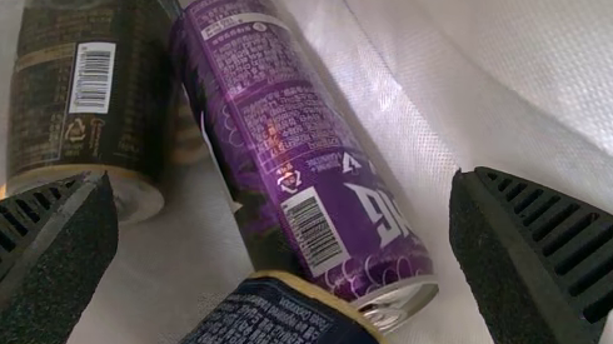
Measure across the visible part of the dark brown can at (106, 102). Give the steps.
True size ≈ 6.7 cm
Edges: (10, 97), (172, 106)
Size in the image = √((172 - 10)² + (106 - 97)²) = 162 px
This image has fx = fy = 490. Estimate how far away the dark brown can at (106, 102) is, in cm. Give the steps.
Depth = focal length × true size / size in the image = 490 × 6.7 / 162 = 20.3 cm
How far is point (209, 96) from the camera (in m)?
0.189
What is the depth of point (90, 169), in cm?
18.8
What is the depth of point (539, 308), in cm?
7.1
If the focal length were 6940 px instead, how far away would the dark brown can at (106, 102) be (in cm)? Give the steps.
Depth = focal length × true size / size in the image = 6940 × 6.7 / 162 = 287.0 cm
